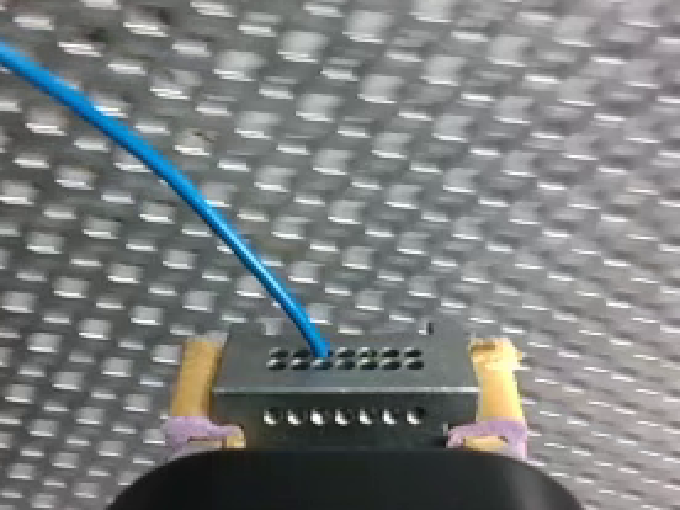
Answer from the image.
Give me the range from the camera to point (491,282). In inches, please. 10.7in.
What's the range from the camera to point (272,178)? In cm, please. 24.3cm.
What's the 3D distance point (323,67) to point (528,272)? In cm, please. 10.7cm.
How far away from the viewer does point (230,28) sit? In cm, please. 21.6cm.
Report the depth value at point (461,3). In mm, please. 216mm.
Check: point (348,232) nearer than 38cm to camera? Yes.
